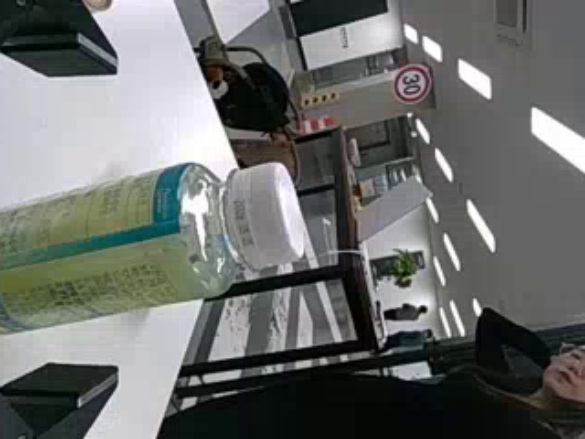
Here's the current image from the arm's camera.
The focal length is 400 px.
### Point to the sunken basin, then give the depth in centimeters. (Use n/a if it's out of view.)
n/a

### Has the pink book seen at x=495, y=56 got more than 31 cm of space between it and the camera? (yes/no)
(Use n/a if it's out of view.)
n/a

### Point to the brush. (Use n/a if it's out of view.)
n/a

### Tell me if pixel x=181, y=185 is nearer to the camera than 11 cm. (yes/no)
No.

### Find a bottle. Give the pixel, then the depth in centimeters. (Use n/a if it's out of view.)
x=97, y=247, 15.7 cm

